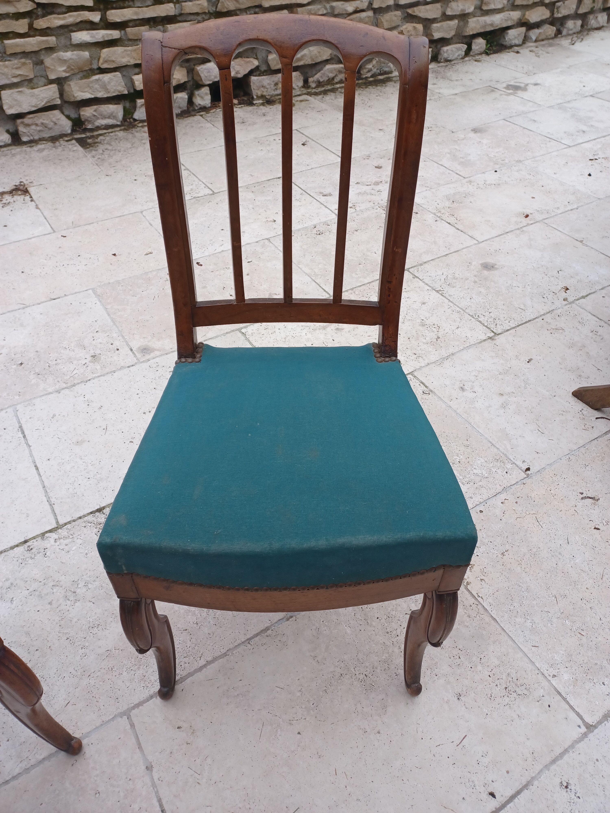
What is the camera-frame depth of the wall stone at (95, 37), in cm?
259.0
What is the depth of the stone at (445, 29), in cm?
342.6
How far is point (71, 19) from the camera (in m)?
2.494
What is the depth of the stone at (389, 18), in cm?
321.0
